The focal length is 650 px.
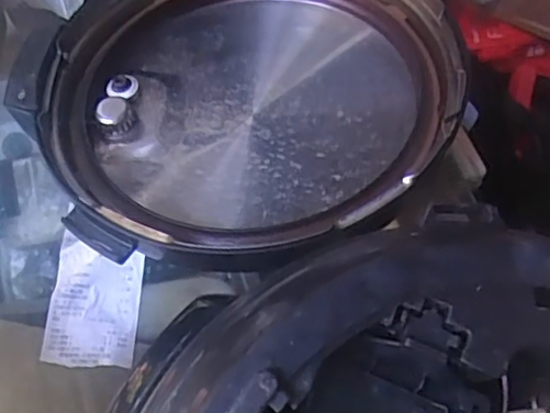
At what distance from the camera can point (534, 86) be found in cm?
119.0

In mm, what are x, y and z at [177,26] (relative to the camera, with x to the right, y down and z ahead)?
(-75, -137, 485)

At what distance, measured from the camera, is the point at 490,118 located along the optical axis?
3.997 feet

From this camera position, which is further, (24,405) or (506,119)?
(506,119)

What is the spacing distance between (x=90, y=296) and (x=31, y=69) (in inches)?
5.97

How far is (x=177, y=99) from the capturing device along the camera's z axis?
0.450 metres

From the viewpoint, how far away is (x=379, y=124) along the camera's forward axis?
41.8 cm

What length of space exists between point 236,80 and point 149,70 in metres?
0.065

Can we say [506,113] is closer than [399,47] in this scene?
No

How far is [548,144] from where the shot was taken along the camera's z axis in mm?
1231

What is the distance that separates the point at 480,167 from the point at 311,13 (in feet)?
0.600

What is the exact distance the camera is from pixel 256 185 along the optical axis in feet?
1.336

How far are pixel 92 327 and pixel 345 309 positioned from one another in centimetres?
24.4

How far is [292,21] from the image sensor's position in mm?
485

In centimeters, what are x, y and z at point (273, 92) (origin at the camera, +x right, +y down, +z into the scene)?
(-0.1, -8.0, 45.1)

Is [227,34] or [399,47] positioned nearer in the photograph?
[399,47]

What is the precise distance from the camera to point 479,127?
1.223m

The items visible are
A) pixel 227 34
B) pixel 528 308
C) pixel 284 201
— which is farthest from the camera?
pixel 227 34

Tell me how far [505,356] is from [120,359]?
25.6 cm

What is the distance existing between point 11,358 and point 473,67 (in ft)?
3.228

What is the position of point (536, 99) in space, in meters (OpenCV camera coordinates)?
(0.471, -0.195, 1.198)

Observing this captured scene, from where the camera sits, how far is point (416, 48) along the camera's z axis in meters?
0.430

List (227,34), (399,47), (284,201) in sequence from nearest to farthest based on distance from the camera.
(284,201)
(399,47)
(227,34)
